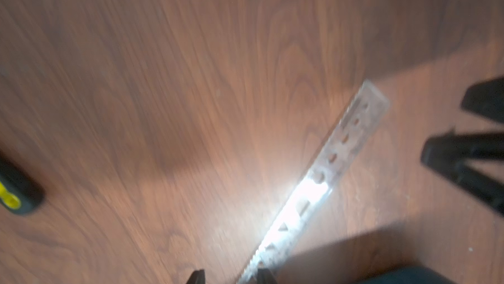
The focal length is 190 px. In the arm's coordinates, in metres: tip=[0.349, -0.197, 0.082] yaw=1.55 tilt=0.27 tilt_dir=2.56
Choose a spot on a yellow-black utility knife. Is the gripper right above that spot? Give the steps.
Yellow-black utility knife: at (22, 190)
Going straight down, the gripper lands at: (222, 208)
Gap right in the image ≈ -0.137 m
Gap up in the image ≈ 0.027 m
Image right, in the arm's axes = (cos(yaw), sin(yaw)) = (cos(1.55), sin(1.55)) = (0.021, 1.000)
Image up, in the arm's axes = (-sin(yaw), cos(yaw)) = (-1.000, 0.021)
Move = gap right · image right + gap up · image up = -0.137 · (0.021, 1.000) + 0.027 · (-1.000, 0.021) = (-0.030, -0.136) m
Target = tip + move = (0.349, -0.197) + (-0.030, -0.136) = (0.319, -0.333) m
Length of the move = √((-0.030)² + (-0.136)²) = 0.139 m
Lined up (within 0.02 m)? 0.139 ≥ 0.02, so no
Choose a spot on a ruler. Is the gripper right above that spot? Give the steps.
Ruler: at (358, 123)
Going straight down, the gripper lands at: (222, 208)
Gap right in the image ≈ 0.117 m
Gap up in the image ≈ 0.067 m
Image right, in the arm's axes = (cos(yaw), sin(yaw)) = (cos(1.55), sin(1.55)) = (0.021, 1.000)
Image up, in the arm's axes = (-sin(yaw), cos(yaw)) = (-1.000, 0.021)
Move = gap right · image right + gap up · image up = 0.117 · (0.021, 1.000) + 0.067 · (-1.000, 0.021) = (-0.065, 0.118) m
Target = tip + move = (0.349, -0.197) + (-0.065, 0.118) = (0.284, -0.079) m
Length of the move = √((-0.065)² + 0.118²) = 0.135 m
Lined up (within 0.02 m)? 0.135 ≥ 0.02, so no
